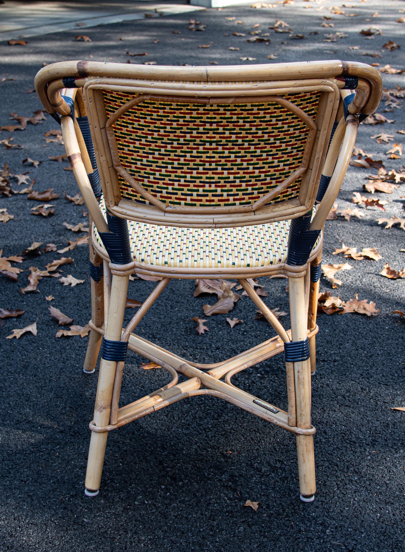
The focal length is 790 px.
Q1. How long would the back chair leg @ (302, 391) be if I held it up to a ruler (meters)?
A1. 0.43m

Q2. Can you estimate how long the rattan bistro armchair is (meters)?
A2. 0.77m

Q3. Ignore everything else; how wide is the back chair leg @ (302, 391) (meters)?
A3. 0.03m

